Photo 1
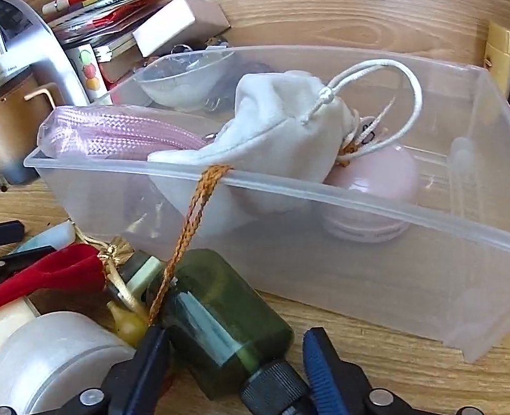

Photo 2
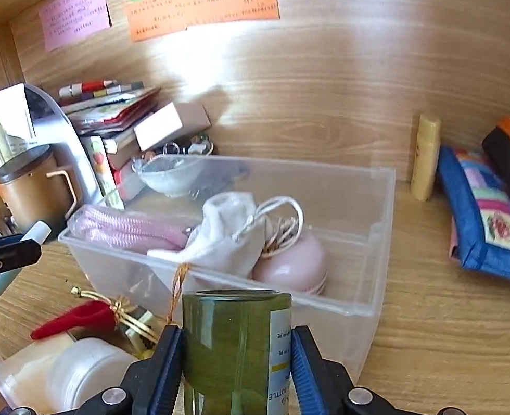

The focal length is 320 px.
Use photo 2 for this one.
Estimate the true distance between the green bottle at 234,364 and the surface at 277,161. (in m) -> 0.236 m
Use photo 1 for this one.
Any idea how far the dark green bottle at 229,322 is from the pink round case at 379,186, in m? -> 0.094 m
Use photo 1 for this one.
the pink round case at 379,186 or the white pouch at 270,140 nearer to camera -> the white pouch
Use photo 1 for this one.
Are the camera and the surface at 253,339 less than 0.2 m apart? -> yes
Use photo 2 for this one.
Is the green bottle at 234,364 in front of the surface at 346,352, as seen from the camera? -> yes
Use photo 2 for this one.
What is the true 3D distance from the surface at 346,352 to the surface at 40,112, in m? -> 0.424 m
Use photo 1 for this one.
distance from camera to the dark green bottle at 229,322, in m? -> 0.108 m
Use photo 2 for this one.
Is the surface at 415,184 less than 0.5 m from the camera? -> yes
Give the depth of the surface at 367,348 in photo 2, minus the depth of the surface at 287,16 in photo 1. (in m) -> -0.141 m
